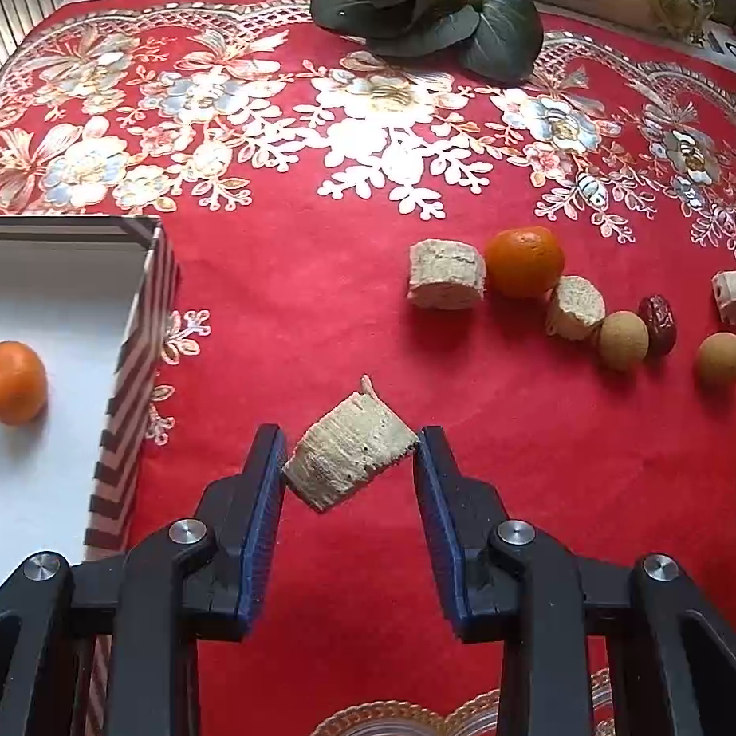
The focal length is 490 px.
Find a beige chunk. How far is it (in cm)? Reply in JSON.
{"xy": [360, 438], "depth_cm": 10.3}
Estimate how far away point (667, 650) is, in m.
0.05
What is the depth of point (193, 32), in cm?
29.3
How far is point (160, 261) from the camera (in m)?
0.17
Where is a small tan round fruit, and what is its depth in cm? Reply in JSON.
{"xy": [622, 334], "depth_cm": 18.0}
